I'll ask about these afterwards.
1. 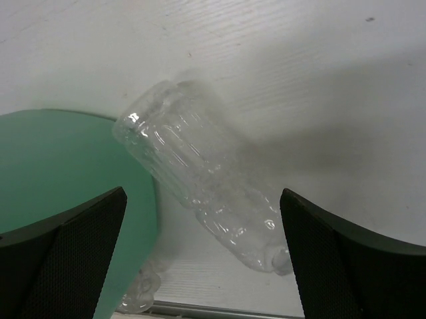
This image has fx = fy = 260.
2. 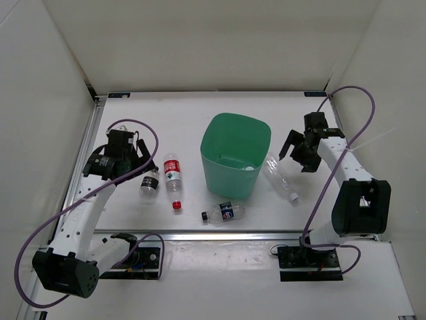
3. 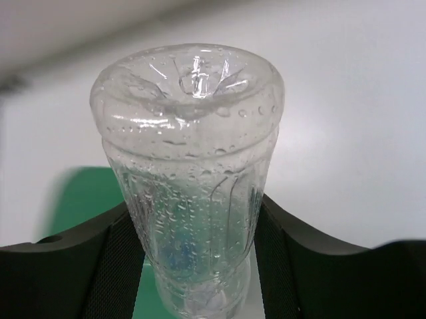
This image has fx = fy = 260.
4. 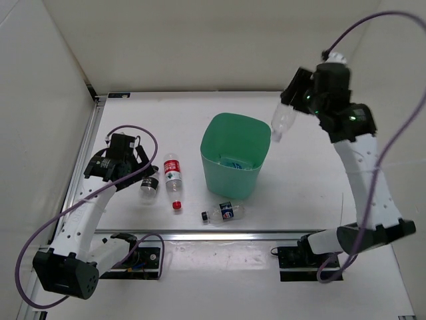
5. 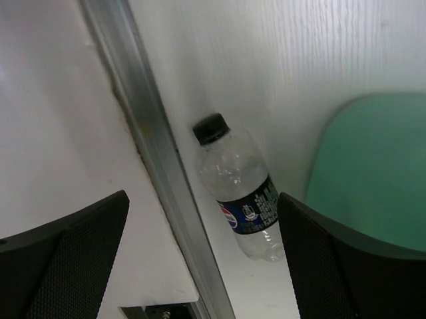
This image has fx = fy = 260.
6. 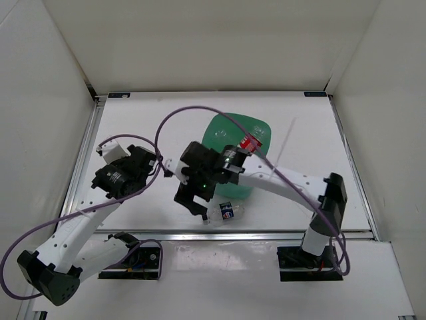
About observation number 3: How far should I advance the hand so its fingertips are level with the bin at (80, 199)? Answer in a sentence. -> Only counting the approach direction, the bin at (80, 199) is forward of the fingertip plane by 0.094 m.
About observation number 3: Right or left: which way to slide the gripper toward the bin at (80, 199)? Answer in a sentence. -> Compared with the jaws, the bin at (80, 199) is off to the left.
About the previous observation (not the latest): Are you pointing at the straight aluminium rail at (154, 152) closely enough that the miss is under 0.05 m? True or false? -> False.
